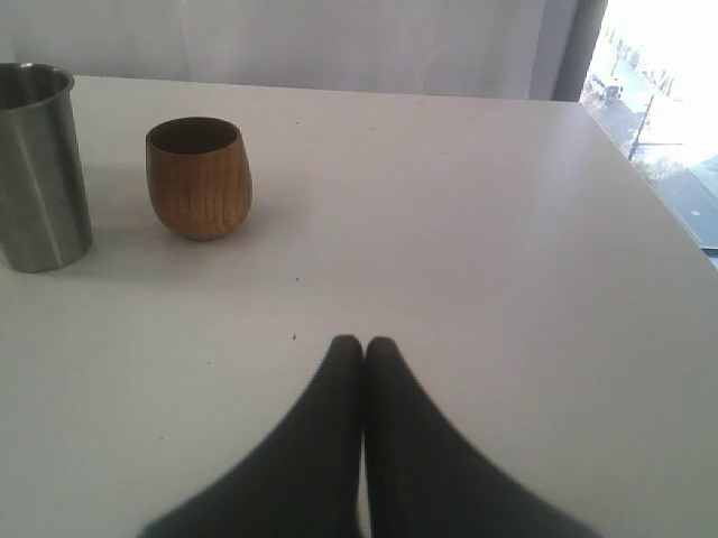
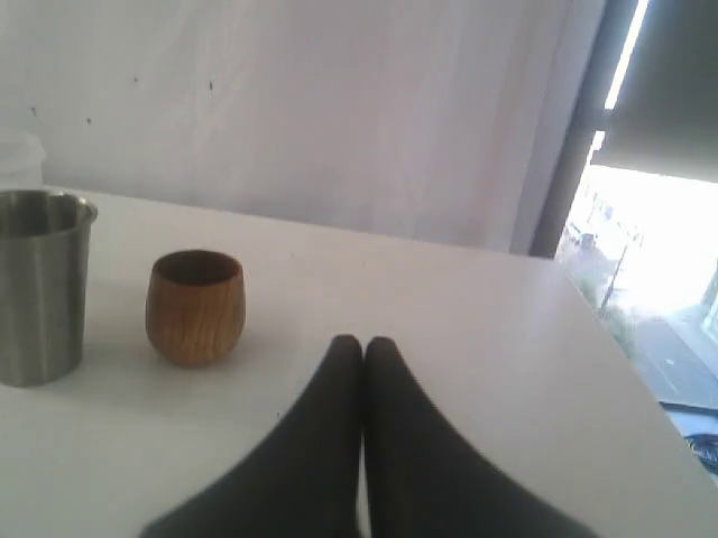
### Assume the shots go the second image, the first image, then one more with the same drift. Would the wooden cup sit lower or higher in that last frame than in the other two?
Higher

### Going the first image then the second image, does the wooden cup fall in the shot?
Yes

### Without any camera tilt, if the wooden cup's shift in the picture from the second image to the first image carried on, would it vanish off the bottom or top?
Top

